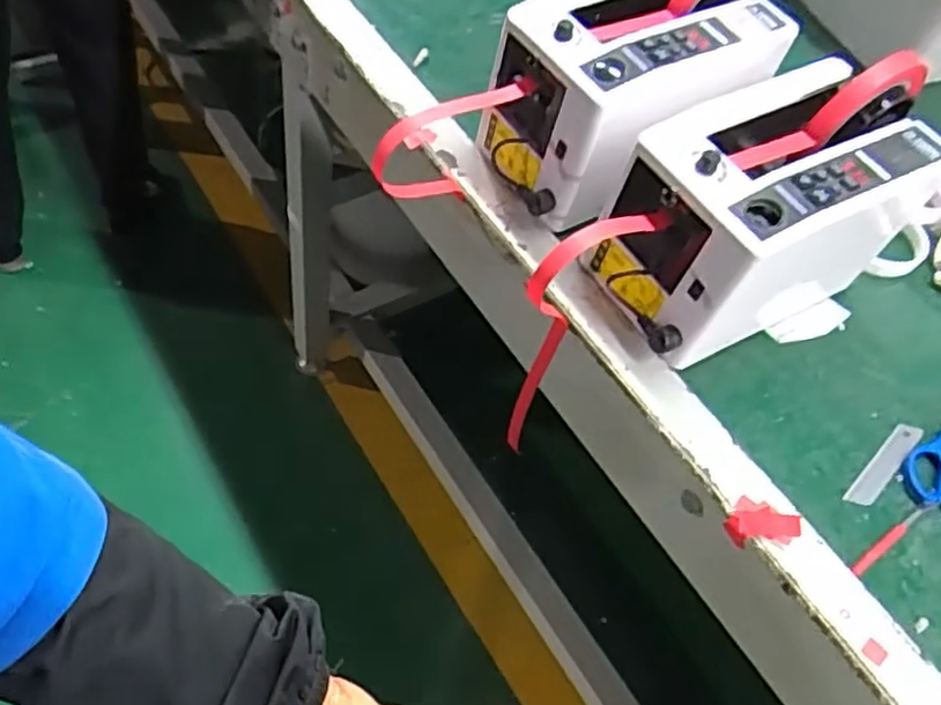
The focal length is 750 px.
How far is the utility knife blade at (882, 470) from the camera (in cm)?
58.1
